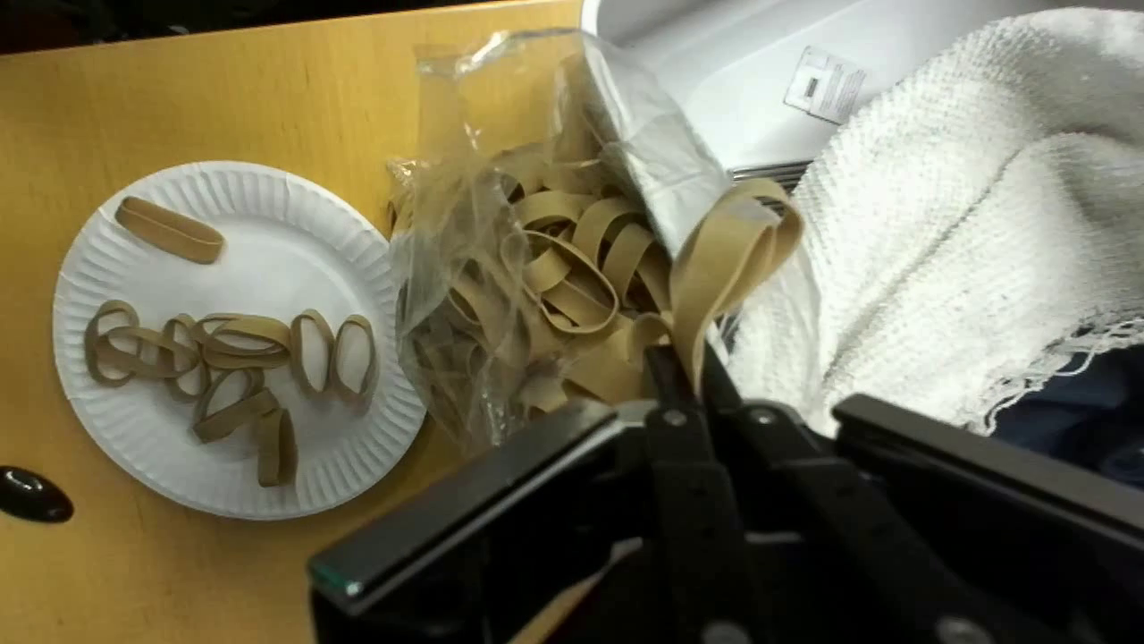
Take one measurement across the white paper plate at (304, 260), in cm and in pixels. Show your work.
True size ≈ 22.7 cm
Edge pixels: (191, 163), (269, 519)
Size in the image = sqrt((269 - 191)^2 + (519 - 163)^2) = 364 px
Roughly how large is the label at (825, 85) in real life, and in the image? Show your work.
True size ≈ 3.8 cm
Edge pixels: (795, 73), (856, 98)
Size in the image = sqrt((856 - 795)^2 + (98 - 73)^2) = 66 px
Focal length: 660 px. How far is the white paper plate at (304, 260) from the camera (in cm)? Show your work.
Distance from the camera = focal length * true size / size in the image = 660 * 22.7 / 364 = 41.2 cm
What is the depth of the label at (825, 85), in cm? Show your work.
Distance from the camera = focal length * true size / size in the image = 660 * 3.8 / 66 = 38.0 cm
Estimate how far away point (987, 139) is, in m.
0.318
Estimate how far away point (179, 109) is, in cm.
37.3
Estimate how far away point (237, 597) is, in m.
0.458
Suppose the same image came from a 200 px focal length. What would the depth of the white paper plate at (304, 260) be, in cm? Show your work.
Distance from the camera = focal length * true size / size in the image = 200 * 22.7 / 364 = 12.5 cm
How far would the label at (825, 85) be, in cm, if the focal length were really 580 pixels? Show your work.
Distance from the camera = focal length * true size / size in the image = 580 * 3.8 / 66 = 33.4 cm
